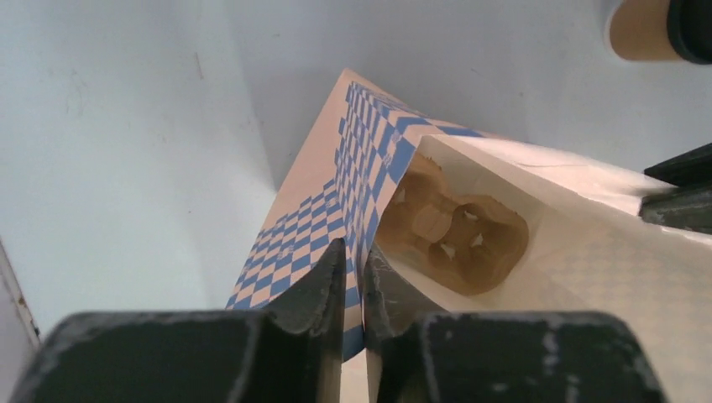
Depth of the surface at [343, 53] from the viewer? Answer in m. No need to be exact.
Its depth is about 0.36 m.

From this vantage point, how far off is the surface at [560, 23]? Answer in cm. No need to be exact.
37 cm or so.

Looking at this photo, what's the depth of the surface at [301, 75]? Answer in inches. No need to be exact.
That's 14 in.

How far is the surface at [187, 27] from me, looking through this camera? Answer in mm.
Its depth is about 347 mm.

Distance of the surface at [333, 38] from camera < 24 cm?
nope

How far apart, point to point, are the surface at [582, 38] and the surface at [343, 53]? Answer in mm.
I'd say 255 mm.

